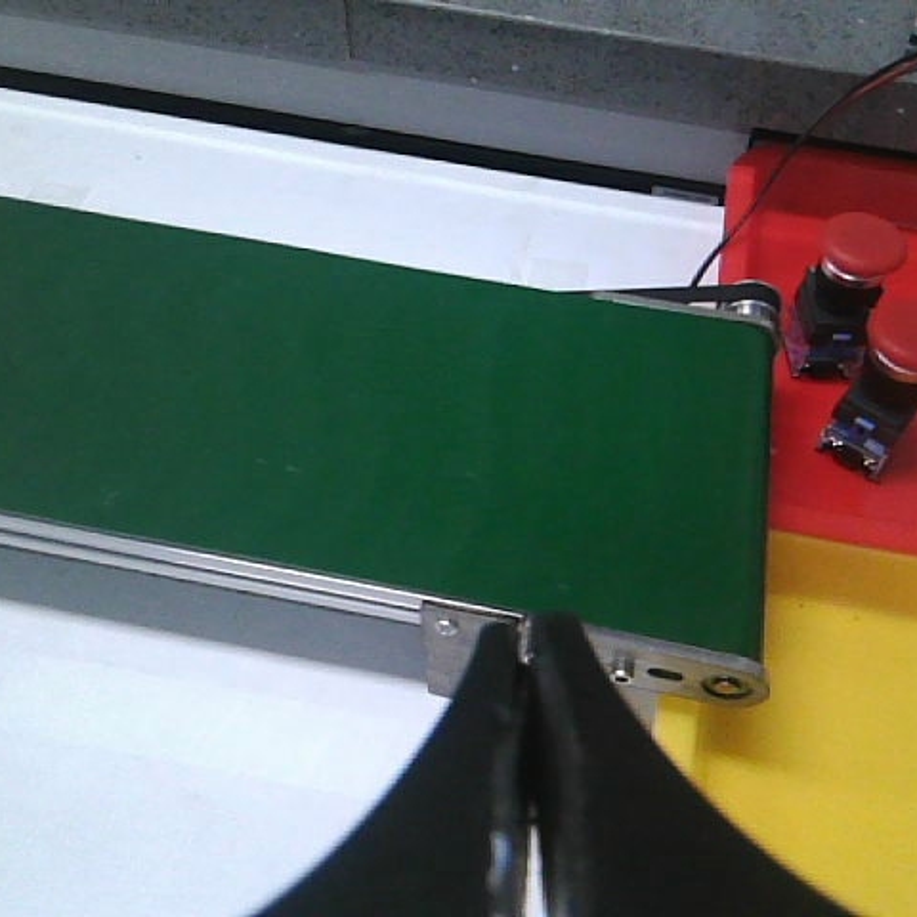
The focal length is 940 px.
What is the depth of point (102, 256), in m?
0.392
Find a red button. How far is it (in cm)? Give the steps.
Position in the image: (864, 247)
Endpoints: (824, 245), (906, 245)
Size in the image = 906 − 824 = 82 px
True size ≈ 3.5 cm
Distance from the camera = focal length × true size ÷ size in the image = 940 × 3.5 ÷ 82 = 40.1 cm
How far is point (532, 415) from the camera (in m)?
0.352
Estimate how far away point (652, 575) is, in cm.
31.3
